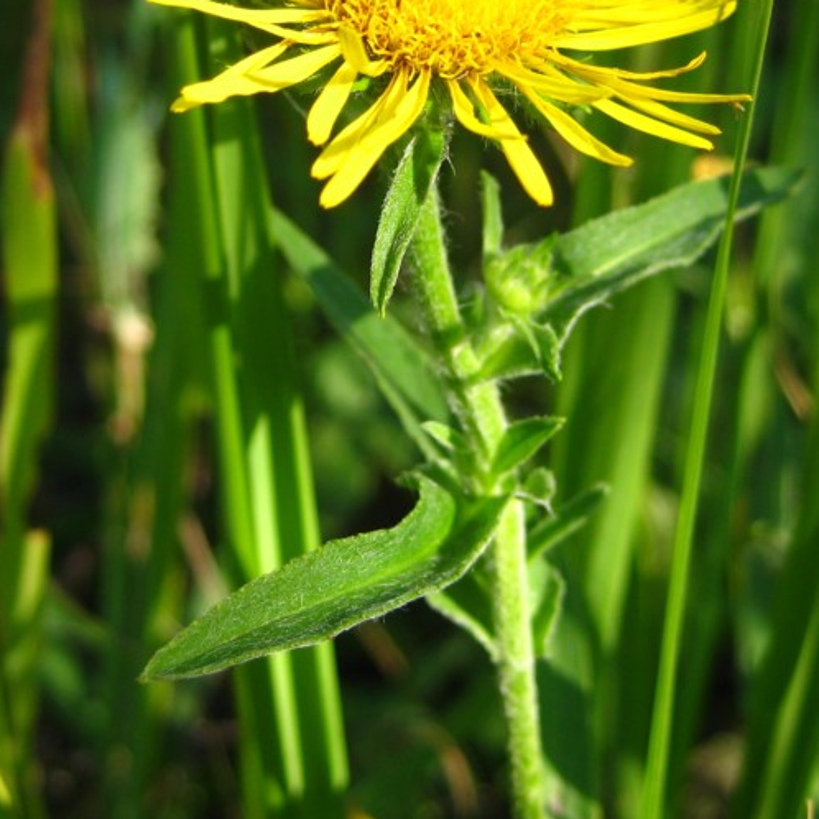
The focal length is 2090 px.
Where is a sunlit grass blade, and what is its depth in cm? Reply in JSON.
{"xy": [717, 308], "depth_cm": 11.9}
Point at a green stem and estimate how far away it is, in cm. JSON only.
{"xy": [508, 535], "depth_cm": 12.8}
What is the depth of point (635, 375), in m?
0.152
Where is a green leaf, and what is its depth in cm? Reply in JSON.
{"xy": [337, 584], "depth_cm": 11.4}
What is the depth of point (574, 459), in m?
0.152
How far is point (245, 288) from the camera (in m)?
0.134
